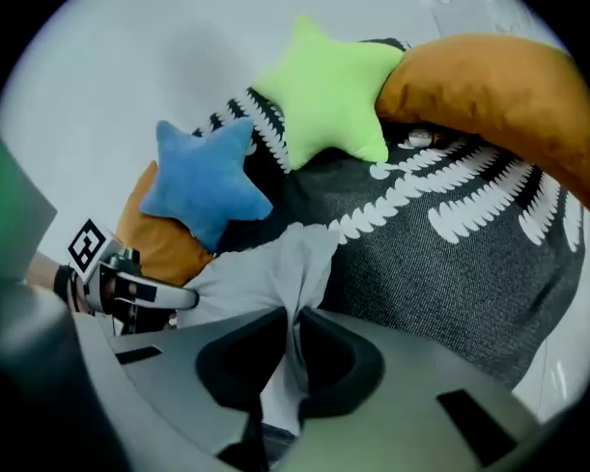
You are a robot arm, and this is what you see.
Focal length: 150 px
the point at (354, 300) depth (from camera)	138 millimetres
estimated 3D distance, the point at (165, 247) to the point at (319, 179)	438 millimetres
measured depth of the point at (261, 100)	298 millimetres
